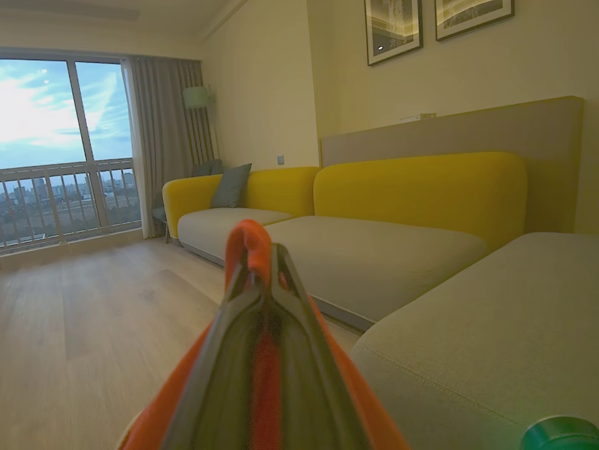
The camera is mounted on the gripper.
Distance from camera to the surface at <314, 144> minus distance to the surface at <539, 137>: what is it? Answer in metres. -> 1.19 meters
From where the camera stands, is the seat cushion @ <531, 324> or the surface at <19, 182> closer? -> The seat cushion @ <531, 324>
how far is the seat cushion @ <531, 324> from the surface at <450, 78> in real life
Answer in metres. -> 1.85 meters
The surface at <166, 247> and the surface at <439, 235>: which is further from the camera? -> The surface at <166, 247>
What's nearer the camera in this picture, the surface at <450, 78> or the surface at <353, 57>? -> The surface at <450, 78>
